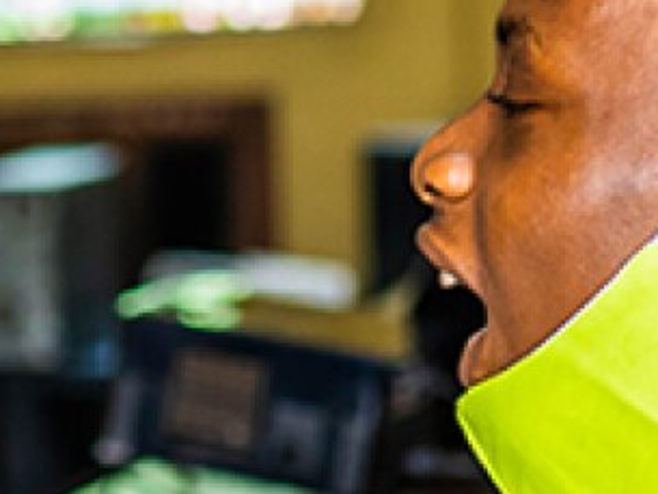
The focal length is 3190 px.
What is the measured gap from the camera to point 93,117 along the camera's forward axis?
9.38m

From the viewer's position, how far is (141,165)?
9.10 meters

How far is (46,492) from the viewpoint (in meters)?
4.56

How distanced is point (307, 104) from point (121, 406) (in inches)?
235

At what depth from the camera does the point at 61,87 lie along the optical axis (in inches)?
371

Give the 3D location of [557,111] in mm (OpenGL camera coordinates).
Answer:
(87, 52, -1256)

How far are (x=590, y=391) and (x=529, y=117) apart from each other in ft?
0.38

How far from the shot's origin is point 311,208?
9.29 m

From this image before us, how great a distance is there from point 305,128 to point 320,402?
604 centimetres

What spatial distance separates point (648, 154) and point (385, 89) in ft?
26.5

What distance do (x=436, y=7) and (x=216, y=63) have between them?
0.65m

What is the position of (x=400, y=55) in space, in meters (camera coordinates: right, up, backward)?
(0.20, 0.55, -9.30)

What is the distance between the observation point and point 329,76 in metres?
9.30

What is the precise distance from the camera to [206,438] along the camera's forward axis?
3292 mm

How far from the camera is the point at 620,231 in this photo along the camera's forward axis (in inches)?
49.0

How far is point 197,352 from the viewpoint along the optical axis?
3309 millimetres

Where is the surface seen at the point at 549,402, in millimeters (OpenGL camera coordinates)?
(88, -63, -1320)

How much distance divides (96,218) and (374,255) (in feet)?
7.96
